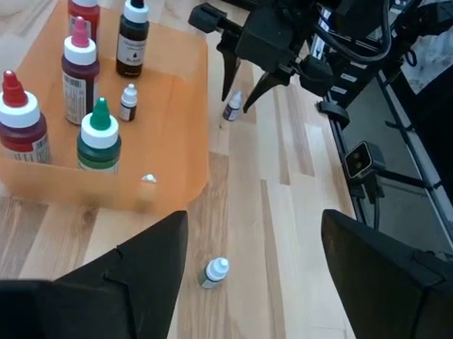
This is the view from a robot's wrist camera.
Query: how much do we shift the wrist sideways to center the fingers on the white cap at <16, 117>
Result: 6.4 inches left.
Query: Robot self-check: advance 20 inches in gripper direction; still short of the orange tray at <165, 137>?
Result: No
Query: left or right of the jaws: the orange tray
Result: Should be left.
Query: What's the remaining forward stroke to the white cap at <16, 117>?
Result: The white cap at <16, 117> is 4.8 inches ahead.
